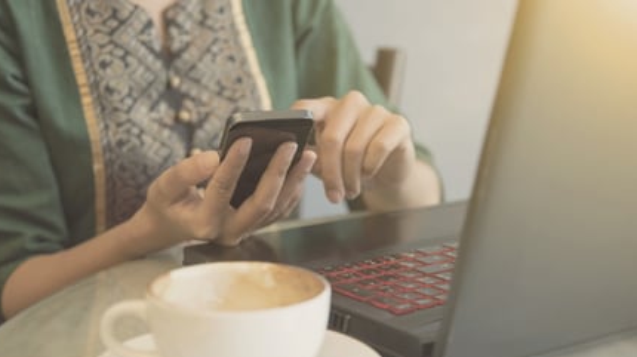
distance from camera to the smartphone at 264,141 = 99 cm
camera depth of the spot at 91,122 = 127 cm
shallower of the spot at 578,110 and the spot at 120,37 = the spot at 578,110
